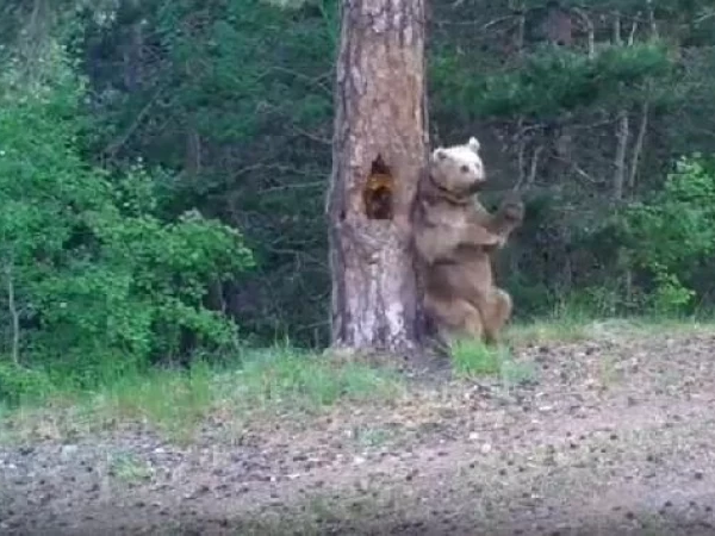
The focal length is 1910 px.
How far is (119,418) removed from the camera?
36.8 ft

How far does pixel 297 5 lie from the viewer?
1809 cm

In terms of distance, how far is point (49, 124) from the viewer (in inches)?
647

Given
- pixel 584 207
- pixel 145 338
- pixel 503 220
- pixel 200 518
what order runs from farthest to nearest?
pixel 584 207 → pixel 145 338 → pixel 503 220 → pixel 200 518

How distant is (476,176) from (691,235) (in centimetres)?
671

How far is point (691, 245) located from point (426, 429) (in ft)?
27.9

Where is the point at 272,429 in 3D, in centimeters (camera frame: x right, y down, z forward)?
(-47, 89, 1060)

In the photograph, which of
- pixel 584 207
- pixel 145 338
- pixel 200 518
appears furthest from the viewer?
pixel 584 207

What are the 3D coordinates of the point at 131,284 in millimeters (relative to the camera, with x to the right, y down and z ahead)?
(-1982, 141, 16826)

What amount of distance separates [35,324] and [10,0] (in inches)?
113

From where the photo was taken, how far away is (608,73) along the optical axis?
1792cm

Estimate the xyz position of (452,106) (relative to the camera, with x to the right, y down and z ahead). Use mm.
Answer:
(925, -1577, 18677)

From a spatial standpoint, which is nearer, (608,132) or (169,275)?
(169,275)

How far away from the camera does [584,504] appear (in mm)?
8705

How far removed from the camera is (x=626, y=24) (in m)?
20.8

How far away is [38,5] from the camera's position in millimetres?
15130

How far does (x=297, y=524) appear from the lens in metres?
8.51

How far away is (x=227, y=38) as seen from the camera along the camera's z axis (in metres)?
20.5

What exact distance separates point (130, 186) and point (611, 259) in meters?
4.97

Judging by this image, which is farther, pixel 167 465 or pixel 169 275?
pixel 169 275

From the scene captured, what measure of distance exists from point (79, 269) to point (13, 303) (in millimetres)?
641

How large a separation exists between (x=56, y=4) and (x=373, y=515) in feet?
26.7

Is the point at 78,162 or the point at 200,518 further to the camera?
the point at 78,162
